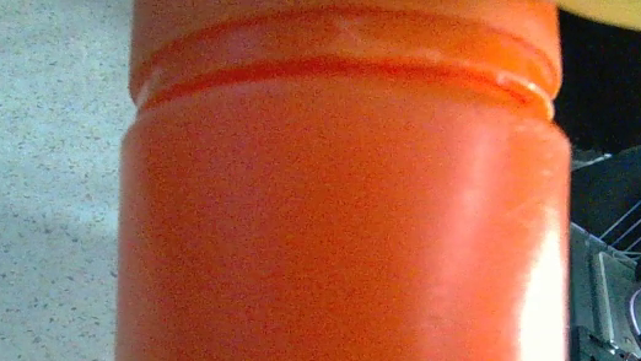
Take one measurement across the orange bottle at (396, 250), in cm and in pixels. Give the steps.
True size ≈ 5.2 cm
Endpoints: (119, 250), (566, 251)
Size in the image = √((566 − 119)² + (251 − 250)²) = 447 px
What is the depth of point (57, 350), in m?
0.26
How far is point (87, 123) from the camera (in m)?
0.40
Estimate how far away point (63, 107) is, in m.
0.40
